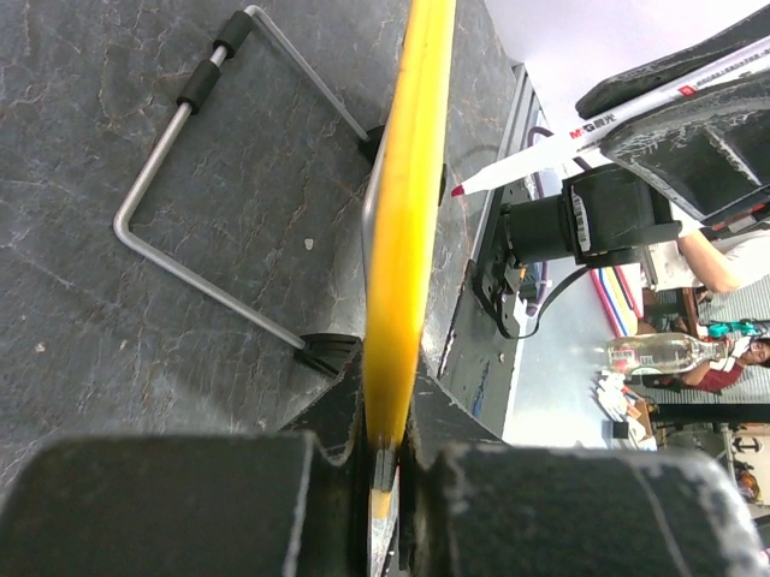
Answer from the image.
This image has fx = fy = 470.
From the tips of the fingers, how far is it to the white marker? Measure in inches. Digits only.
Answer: 3.5
